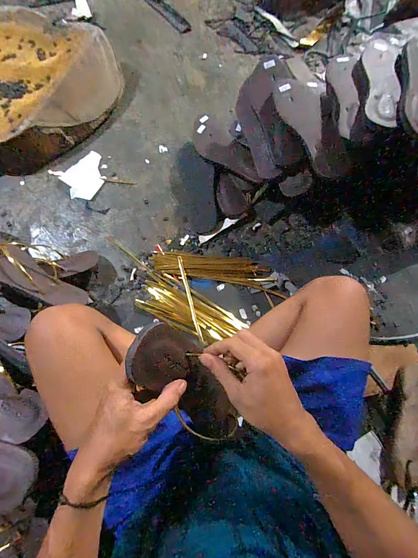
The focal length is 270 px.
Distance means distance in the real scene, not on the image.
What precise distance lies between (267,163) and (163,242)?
1.019 ft

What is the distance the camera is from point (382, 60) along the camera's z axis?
54.3 cm

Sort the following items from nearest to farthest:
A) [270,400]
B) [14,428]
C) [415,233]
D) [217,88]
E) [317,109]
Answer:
[270,400] → [14,428] → [317,109] → [415,233] → [217,88]

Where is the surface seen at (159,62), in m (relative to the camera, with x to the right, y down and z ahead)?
(-0.158, -0.696, 0.880)

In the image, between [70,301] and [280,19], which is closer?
[70,301]

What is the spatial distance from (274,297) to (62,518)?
497 millimetres

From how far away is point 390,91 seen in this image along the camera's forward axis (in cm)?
51.3

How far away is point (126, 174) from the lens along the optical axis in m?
0.734

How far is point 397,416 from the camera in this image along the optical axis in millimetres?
547

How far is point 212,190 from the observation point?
0.700m

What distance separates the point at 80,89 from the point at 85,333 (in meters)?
0.655

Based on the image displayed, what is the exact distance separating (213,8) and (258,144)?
26.13 inches

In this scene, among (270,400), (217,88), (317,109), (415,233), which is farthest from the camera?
(217,88)

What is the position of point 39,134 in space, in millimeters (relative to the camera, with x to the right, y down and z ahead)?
(-420, -359, 680)

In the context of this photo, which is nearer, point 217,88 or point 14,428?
point 14,428

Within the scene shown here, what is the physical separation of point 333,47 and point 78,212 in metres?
0.941

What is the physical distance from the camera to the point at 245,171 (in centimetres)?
68.1

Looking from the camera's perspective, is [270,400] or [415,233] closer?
[270,400]

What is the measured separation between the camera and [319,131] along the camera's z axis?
0.567 m

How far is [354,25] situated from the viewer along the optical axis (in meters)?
0.900

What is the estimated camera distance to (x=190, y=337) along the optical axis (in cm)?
58.8

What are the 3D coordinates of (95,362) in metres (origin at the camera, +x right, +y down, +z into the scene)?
(-0.178, 0.131, 0.429)

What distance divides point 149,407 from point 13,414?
0.911ft
